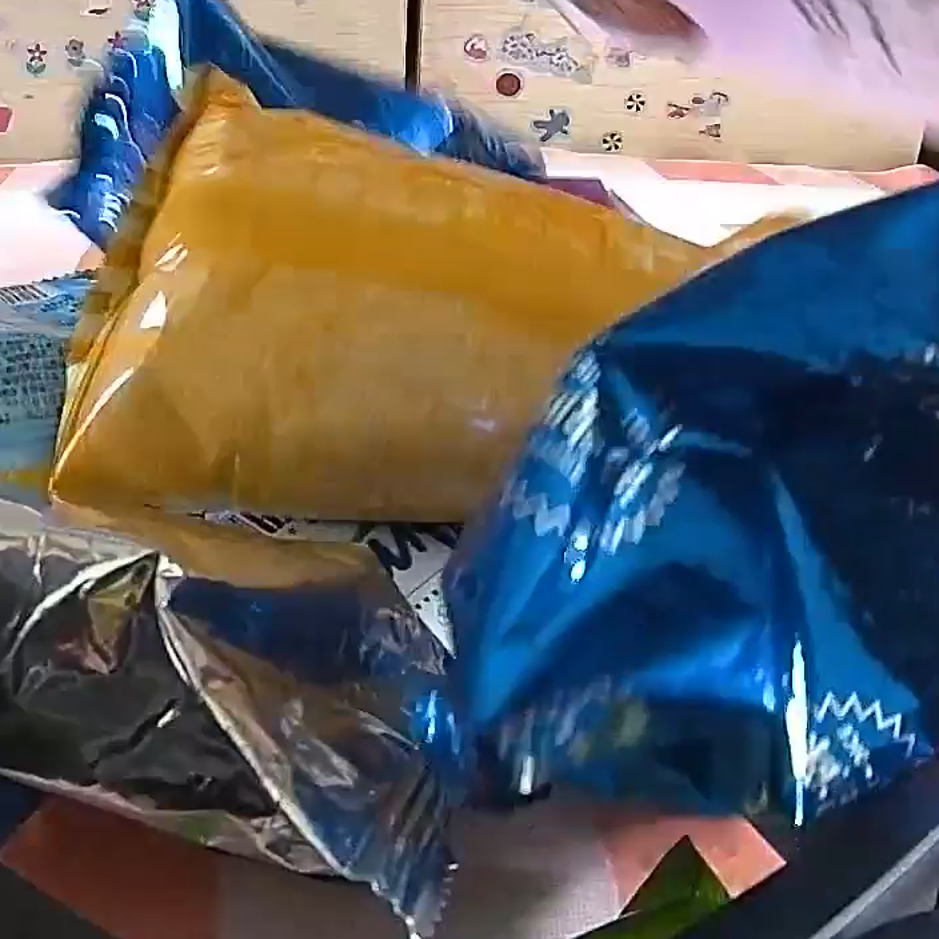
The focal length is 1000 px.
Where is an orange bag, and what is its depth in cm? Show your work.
Location: (328, 323)
Endpoints: (316, 517), (440, 158)
Apparent size = sqrt((440 - 316)**2 + (517 - 158)**2) = 380 px
Real size ~ 5.7 cm
Depth = focal length * real size / apparent size = 1000 * 5.7 / 380 = 15.0 cm
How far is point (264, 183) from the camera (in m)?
0.139
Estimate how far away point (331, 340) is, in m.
0.139
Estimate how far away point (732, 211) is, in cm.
35.9
